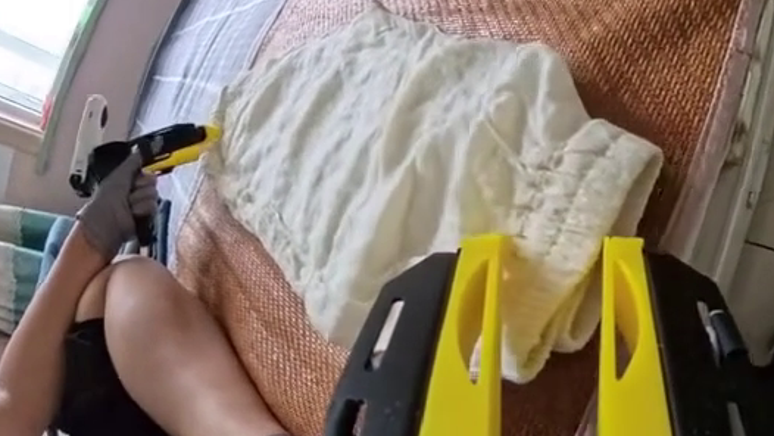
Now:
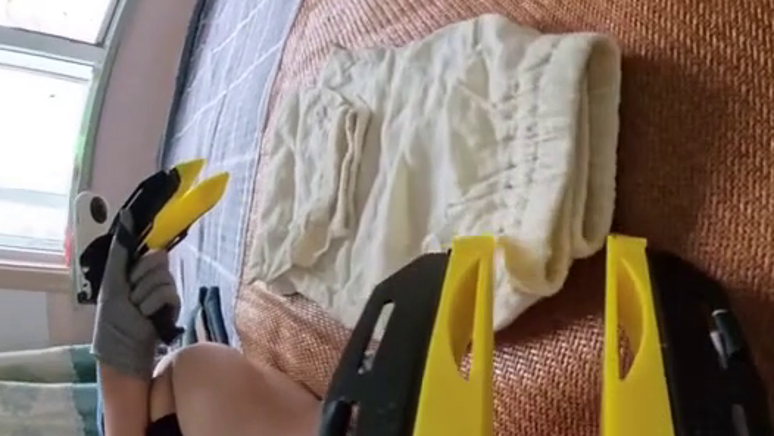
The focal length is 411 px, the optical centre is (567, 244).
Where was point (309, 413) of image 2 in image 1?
[215, 346]
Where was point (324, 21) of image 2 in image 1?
out of view
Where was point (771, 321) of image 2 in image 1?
[546, 407]
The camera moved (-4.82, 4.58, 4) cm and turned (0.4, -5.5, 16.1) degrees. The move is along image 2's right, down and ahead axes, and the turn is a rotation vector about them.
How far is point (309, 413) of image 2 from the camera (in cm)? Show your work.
Same point in image 1: (215, 346)
Lens distortion: too large to triangulate
Estimated depth ~ 29.6 cm
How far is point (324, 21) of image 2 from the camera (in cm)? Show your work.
Same point in image 1: out of view, so can't triangulate
Estimated depth ~ 41.1 cm
